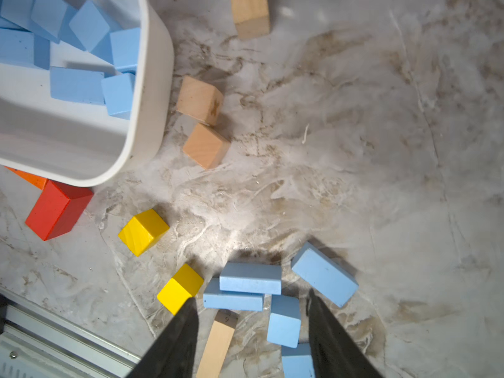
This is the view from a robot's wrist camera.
1. With the origin at the red block at (64,200) and x increasing to the left in the image, is the yellow cube at (186,282)'s x coordinate negative or positive?
a) negative
b) positive
a
2. If your gaze crosses the photo side to side and lands on the red block at (64,200) later than the yellow cube at (186,282), which edge is it heading toward, right or left?
a) left
b) right
a
3. Suppose the robot wants the white bin at (61,140) to leave its view as fast as possible. Should it rotate the camera right or left?
a) left
b) right
b
